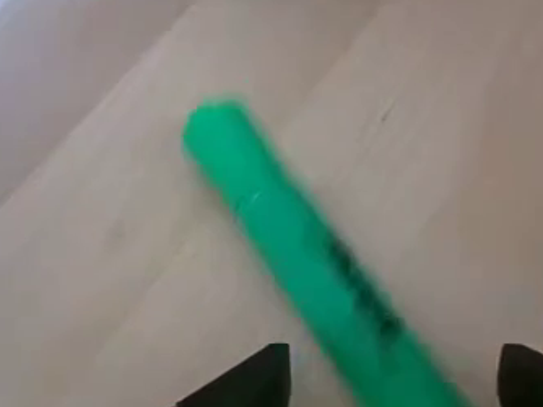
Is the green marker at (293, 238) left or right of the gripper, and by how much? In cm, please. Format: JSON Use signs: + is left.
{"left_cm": 2}
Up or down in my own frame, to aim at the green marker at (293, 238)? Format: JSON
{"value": "up"}
